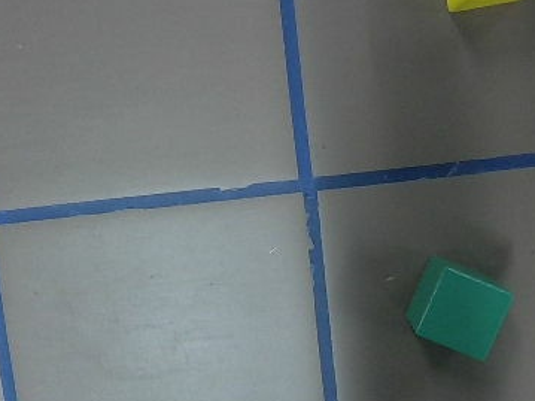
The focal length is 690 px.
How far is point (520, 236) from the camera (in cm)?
49.3
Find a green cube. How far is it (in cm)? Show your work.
Position in the image: (456, 309)
Edge pixels: (415, 291), (499, 326)
Size in pixels = √((499 − 415)² + (326 − 291)²) = 91 px
Physical size ≈ 6.0 cm
Distance from the camera = focal length × physical size / size in pixels = 690 × 6.0 / 91 = 45.5 cm
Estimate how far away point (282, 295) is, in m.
0.505
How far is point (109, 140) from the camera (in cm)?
49.6
